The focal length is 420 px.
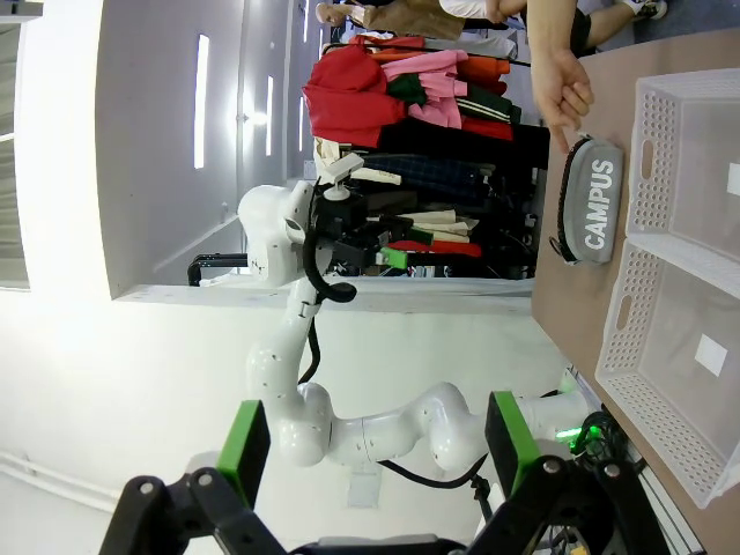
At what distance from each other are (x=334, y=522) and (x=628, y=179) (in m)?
2.495

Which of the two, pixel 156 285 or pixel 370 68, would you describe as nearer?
pixel 370 68

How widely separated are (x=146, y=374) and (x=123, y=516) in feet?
7.639

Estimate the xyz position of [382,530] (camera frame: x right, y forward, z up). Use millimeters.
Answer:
(64, 2358, -1554)

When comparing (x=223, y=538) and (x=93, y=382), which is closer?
(x=223, y=538)

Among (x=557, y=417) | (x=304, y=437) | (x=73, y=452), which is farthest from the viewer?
(x=73, y=452)

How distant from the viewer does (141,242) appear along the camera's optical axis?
86.59 inches

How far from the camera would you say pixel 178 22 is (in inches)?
87.45

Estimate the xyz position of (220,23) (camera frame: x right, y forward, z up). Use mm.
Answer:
(-1276, 2887, 2200)

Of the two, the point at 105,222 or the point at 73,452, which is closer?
the point at 105,222

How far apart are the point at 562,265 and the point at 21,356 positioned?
119.24 inches

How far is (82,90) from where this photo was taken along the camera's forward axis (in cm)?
154.0

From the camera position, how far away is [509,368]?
2040mm

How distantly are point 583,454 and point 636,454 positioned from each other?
151 millimetres

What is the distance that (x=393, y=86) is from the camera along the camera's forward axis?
1.592 m

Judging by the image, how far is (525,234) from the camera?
302.3 centimetres

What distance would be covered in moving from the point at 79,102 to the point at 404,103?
1.573 metres

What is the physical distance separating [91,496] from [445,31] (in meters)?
4.345

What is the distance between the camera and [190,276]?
220.8 centimetres

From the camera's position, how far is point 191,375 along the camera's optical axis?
2030 millimetres

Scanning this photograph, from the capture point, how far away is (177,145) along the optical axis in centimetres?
254.0

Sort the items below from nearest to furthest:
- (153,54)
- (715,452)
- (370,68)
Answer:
(715,452) → (370,68) → (153,54)

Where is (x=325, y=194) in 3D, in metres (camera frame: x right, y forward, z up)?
(-0.069, 0.611, 0.134)
